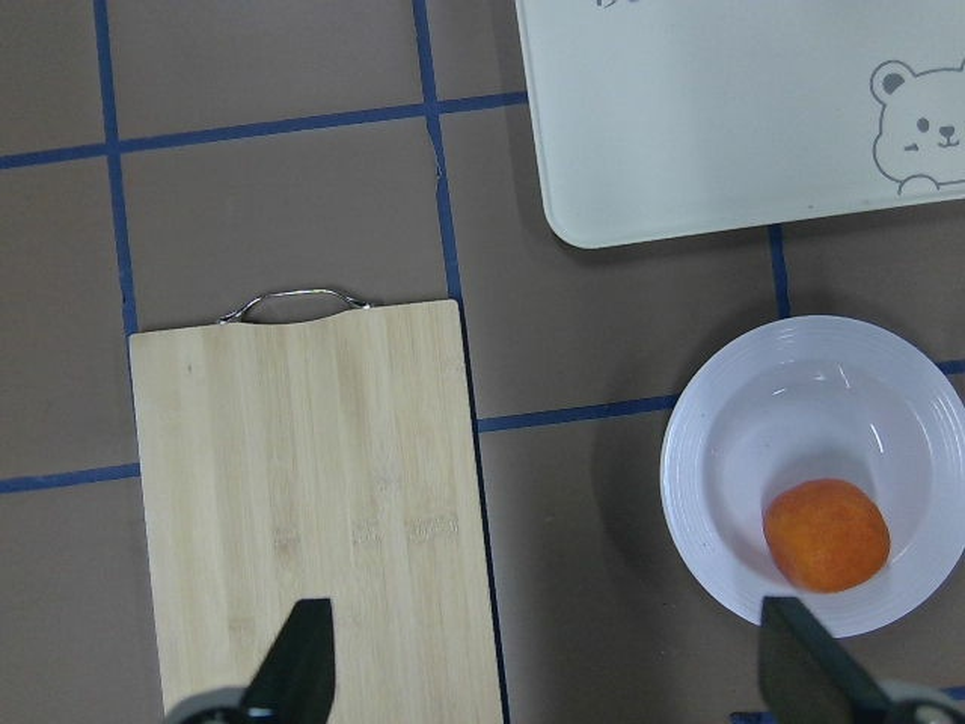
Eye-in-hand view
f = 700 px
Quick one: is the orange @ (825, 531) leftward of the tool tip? no
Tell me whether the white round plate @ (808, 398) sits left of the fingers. no
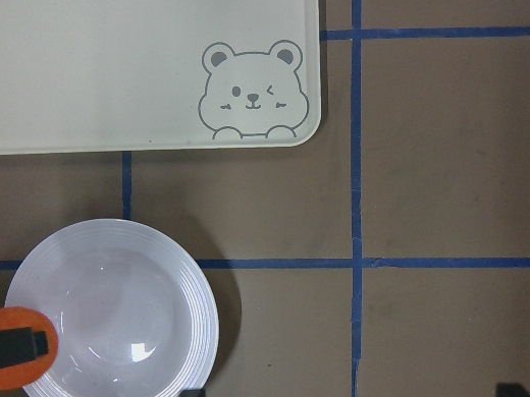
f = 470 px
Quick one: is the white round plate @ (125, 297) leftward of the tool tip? yes
